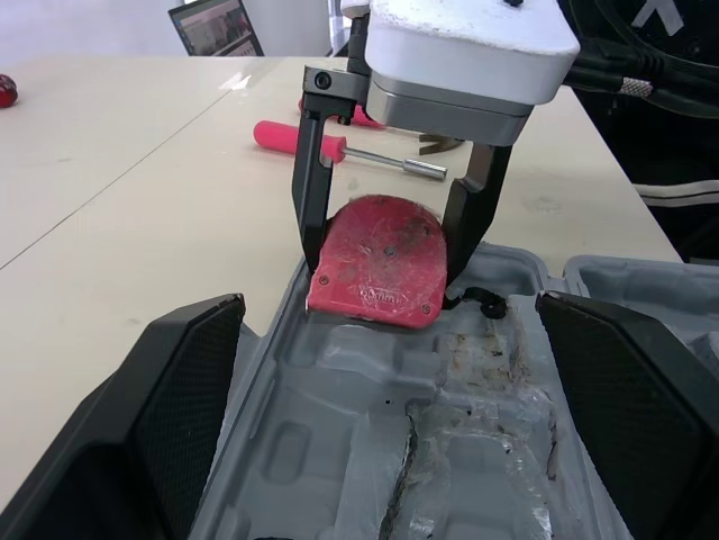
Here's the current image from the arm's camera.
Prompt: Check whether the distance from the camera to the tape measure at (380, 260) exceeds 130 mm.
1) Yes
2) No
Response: 1)

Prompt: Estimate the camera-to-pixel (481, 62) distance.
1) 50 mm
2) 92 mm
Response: 2)

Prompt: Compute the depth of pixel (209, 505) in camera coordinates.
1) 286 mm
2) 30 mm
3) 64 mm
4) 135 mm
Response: 4)

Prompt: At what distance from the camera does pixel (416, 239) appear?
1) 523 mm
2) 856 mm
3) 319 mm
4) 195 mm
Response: 4)

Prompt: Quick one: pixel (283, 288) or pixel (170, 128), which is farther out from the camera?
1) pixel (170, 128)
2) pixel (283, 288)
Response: 1)

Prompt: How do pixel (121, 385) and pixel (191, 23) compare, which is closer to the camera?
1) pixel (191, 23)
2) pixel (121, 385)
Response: 2)

